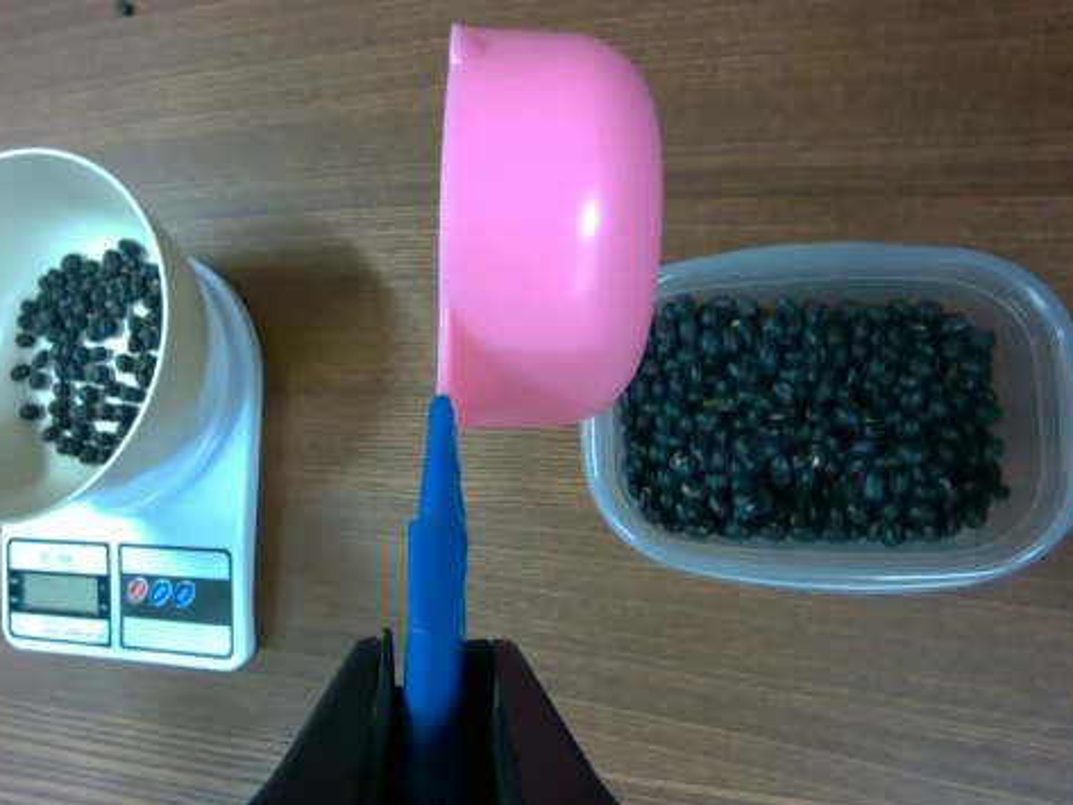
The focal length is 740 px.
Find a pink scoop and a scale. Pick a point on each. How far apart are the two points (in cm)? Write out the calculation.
Pink scoop: pixel (552, 137), depth ≈ 10.7 cm
Scale: pixel (128, 565), depth ≈ 38.4 cm
Offset in the image plane ≈ 21.8 cm
Depth offset = 38.4 - 10.7 = 27.7 cm
Straight-line distance = √(offset in the image plane² + depth offset²) = √(21.8² + 27.7²) = 35.2 cm
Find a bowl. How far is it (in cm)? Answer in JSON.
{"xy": [32, 205], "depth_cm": 35.8}
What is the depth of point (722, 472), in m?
0.28
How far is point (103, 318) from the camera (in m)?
0.38
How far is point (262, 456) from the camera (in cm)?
39.4
